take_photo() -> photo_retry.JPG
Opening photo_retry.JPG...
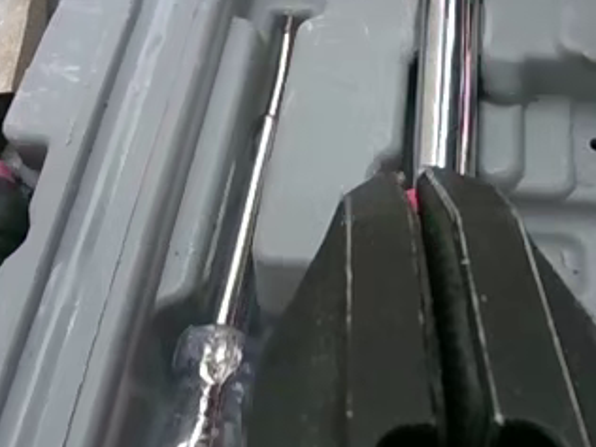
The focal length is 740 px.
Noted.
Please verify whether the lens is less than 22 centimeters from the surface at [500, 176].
yes

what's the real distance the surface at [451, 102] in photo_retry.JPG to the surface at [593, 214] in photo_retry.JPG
2.8 centimeters

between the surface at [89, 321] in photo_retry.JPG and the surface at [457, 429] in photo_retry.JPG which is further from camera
the surface at [89, 321] in photo_retry.JPG

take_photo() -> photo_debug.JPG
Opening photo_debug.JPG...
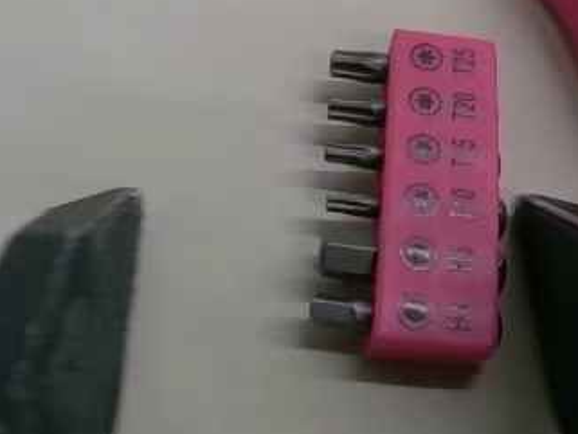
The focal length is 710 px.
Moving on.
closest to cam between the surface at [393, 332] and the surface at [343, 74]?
the surface at [393, 332]

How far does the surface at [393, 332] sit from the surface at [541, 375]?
2.1 centimeters

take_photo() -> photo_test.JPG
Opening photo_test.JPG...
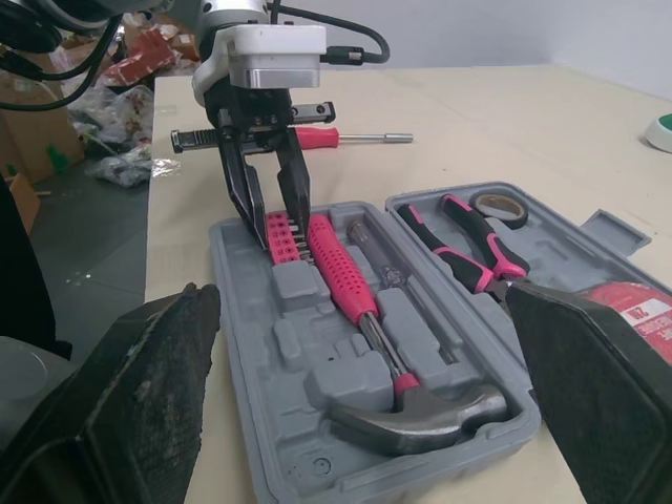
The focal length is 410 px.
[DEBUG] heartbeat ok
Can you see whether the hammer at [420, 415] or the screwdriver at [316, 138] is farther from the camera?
the screwdriver

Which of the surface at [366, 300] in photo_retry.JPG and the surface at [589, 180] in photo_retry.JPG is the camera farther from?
the surface at [589, 180] in photo_retry.JPG

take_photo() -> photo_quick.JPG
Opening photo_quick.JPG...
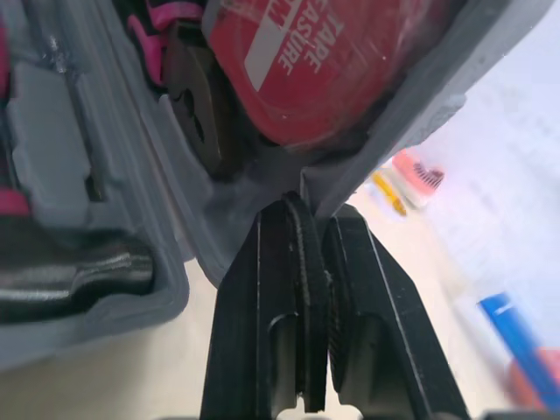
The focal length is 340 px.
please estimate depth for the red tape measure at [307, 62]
7.4 centimeters

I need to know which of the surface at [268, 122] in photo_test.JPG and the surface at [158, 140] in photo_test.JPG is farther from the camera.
the surface at [158, 140] in photo_test.JPG

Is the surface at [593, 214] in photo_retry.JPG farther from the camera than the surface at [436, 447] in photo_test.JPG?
no

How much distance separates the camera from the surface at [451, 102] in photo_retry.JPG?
11.2 centimeters

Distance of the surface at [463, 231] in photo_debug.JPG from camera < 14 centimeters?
yes

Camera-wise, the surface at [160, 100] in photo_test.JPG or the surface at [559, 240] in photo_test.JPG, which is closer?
the surface at [559, 240] in photo_test.JPG

